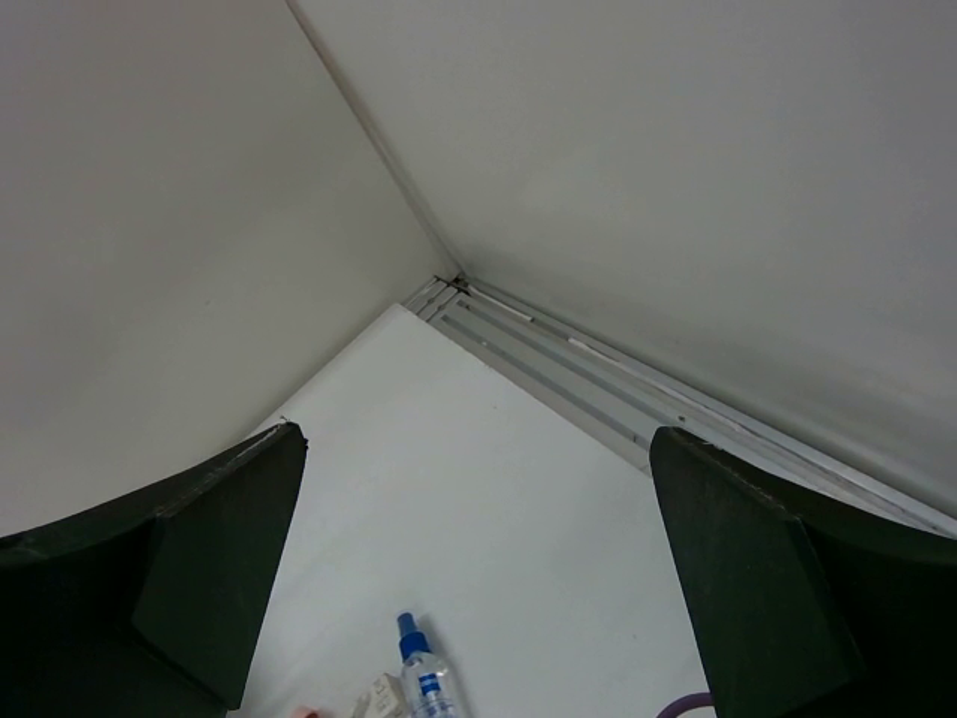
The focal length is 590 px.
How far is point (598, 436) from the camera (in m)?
0.544
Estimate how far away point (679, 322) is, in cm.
52.8
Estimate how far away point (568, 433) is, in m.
0.550
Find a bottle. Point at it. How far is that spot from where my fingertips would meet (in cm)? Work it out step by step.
Where the fingertips would meet: pixel (473, 439), depth ≈ 14.9 cm
Bottle: pixel (429, 691), depth ≈ 42.2 cm
Ahead = object depth − fingertip depth = 42.2 − 14.9 = 27.3 cm
Right of the fingertips ≈ -3.2 cm
Down from the fingertips ≈ 22.1 cm
Straight-line distance = √(ahead² + right² + down²) = √(27.3² + (-3.2)² + 22.1²) = 35.3 cm
